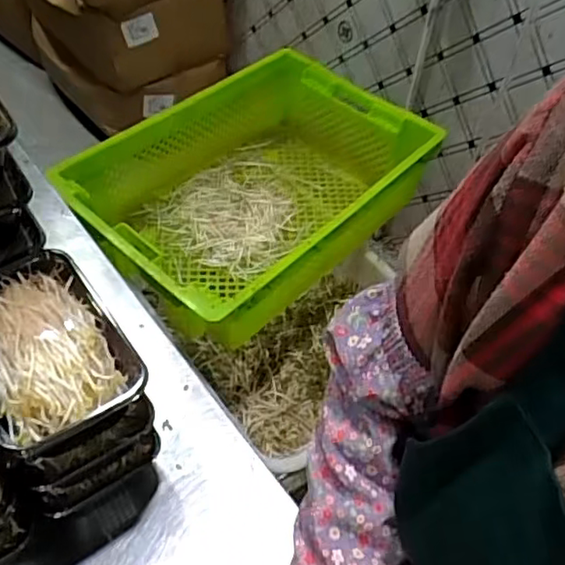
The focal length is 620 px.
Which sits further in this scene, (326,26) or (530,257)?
(326,26)

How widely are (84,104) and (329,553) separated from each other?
204.0 centimetres

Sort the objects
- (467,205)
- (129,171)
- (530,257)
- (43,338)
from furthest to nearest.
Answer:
(129,171), (43,338), (467,205), (530,257)

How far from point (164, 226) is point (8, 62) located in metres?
1.873

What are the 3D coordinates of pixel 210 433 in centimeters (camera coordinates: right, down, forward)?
(-7.9, 16.7, 68.1)

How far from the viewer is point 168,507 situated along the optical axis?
24.20 inches

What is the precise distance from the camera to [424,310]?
0.362m

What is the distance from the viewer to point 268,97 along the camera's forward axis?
132.7cm

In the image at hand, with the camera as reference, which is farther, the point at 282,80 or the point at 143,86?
the point at 143,86

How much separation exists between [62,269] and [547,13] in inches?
46.44

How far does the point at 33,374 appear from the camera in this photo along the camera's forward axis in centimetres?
48.8

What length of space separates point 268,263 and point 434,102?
77.6cm

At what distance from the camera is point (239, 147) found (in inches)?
53.29

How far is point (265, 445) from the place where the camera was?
3.552 feet

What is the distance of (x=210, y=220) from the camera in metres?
1.173

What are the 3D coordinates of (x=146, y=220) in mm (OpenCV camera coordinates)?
(-263, -120, 1196)

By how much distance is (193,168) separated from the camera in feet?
4.344

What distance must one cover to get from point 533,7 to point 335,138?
1.607 ft

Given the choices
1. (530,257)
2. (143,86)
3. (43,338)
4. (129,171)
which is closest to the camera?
(530,257)

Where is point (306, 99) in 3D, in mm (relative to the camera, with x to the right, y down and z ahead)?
(54, -410, 1387)

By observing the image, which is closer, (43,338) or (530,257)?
(530,257)

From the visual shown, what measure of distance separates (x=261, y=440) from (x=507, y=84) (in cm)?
99.1

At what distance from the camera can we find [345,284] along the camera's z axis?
1261 millimetres
